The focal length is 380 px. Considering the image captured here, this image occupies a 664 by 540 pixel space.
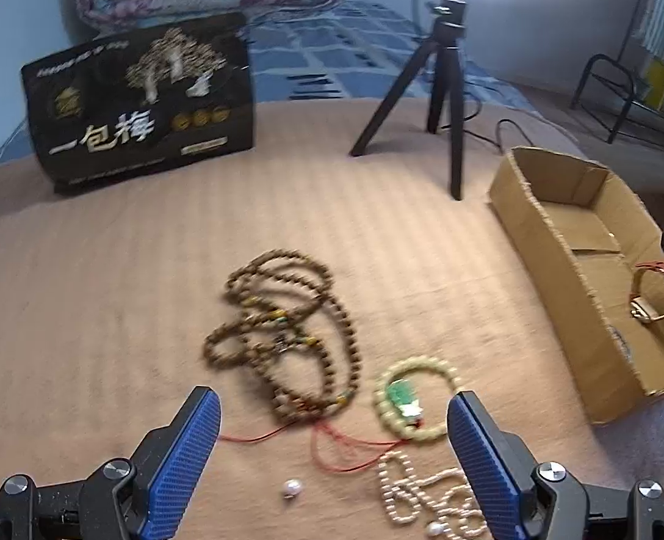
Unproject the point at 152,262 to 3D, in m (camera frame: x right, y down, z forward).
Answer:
(-0.146, -0.008, 0.282)

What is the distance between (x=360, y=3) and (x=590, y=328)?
1.440 m

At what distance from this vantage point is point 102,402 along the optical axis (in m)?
0.203

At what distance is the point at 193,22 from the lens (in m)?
0.282

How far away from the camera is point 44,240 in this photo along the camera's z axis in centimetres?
28.7

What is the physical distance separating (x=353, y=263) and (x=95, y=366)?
21.1cm

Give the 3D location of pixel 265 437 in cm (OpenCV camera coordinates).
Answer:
(-3.9, 9.8, 20.3)

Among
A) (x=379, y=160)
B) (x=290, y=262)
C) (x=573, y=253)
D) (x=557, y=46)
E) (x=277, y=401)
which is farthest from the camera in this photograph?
(x=557, y=46)

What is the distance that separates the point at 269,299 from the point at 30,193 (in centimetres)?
33.6

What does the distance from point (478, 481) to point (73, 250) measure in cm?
34.9

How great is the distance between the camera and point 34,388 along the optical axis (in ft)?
0.650

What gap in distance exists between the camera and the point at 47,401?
0.195 m

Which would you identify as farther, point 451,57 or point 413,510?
point 451,57

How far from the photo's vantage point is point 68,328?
0.767ft

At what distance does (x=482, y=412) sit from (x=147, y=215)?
0.322 meters

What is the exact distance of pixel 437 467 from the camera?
7.73 inches

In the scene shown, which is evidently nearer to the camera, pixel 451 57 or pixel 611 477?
pixel 611 477

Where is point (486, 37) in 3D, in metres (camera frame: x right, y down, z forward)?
(0.749, -1.152, 1.474)

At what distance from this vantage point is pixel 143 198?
33.2cm

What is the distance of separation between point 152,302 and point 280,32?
0.810 m

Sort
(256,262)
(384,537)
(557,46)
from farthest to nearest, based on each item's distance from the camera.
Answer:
(557,46) > (256,262) > (384,537)

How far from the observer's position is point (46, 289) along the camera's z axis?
25.3 cm

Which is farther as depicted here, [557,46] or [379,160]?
[557,46]
